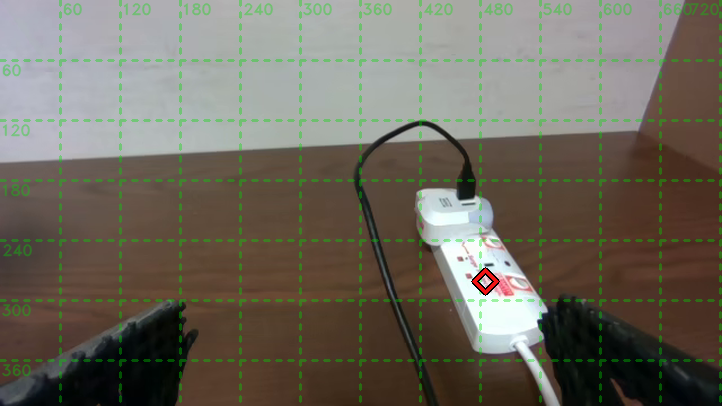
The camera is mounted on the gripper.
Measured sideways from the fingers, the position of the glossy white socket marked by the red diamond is four inches right.
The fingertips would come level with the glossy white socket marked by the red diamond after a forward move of seven inches.
